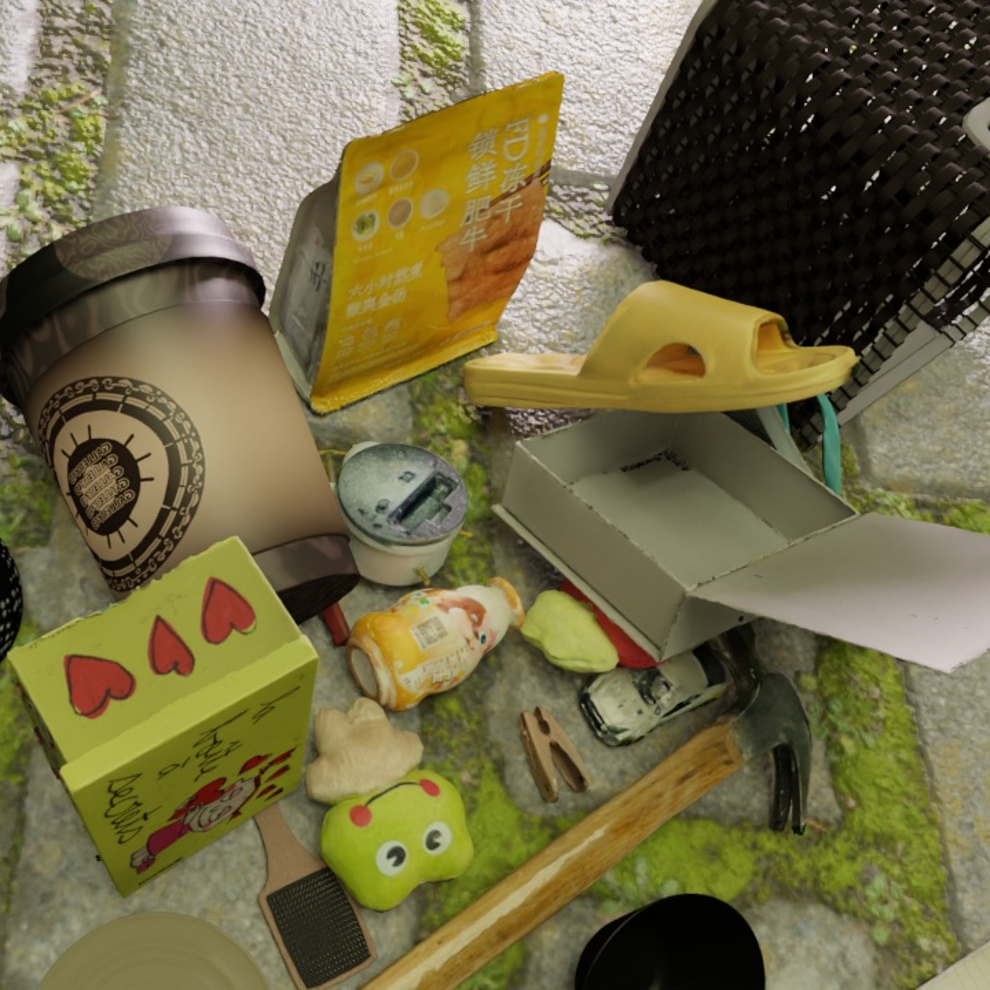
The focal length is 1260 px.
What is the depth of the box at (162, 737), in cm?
62.5
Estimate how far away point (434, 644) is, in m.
0.738
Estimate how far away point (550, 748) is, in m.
0.763
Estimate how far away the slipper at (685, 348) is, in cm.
80.7
